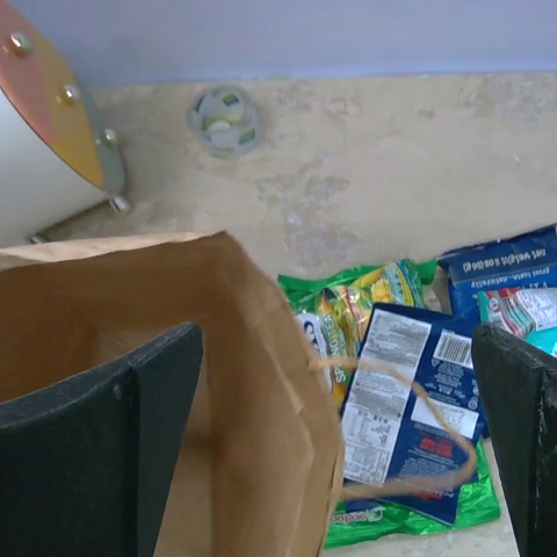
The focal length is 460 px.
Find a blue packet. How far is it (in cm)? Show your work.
Location: (395, 438)
Edge pixels: (407, 306), (415, 474)
Apparent size = √((415 - 407)² + (474 - 306)²) = 168 px
Physical size ≈ 16.1 cm
Distance = focal length × physical size / apparent size = 460 × 16.1 / 168 = 44.1 cm
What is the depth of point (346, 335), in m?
0.459
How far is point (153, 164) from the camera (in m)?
0.661
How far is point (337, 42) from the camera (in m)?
0.636
